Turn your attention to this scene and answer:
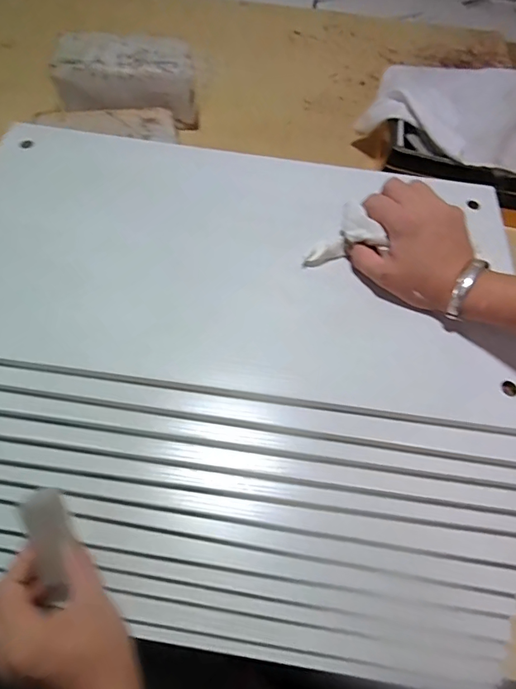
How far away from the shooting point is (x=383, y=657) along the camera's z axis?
35.9 cm

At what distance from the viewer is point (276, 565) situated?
361 mm

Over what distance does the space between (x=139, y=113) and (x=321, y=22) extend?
1.709ft

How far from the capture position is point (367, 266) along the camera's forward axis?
384 mm

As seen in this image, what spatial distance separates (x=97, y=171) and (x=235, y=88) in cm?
45.2

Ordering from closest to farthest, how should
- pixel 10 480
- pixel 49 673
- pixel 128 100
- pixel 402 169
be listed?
pixel 49 673 < pixel 10 480 < pixel 402 169 < pixel 128 100

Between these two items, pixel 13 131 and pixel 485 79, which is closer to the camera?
pixel 13 131

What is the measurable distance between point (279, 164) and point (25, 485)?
1.332 feet

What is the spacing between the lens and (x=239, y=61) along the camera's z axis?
802mm

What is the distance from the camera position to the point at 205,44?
81.1 centimetres

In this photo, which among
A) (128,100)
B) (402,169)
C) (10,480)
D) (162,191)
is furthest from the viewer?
(128,100)

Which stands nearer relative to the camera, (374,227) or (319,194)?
(374,227)

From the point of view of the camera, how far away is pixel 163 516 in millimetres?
355

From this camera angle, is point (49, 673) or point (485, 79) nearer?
point (49, 673)

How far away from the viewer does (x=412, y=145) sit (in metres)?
0.61

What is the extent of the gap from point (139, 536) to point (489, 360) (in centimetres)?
33.8

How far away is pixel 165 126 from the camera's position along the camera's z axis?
624 millimetres

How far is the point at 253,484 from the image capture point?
1.151 feet

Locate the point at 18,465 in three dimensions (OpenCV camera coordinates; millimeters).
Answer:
(-201, 101, 349)

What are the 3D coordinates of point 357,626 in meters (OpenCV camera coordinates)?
(0.086, 0.245, 0.362)

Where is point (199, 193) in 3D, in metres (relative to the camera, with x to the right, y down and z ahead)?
(-0.062, -0.161, 0.443)

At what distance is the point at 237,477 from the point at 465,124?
0.61 metres

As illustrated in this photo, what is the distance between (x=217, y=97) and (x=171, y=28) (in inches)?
9.14
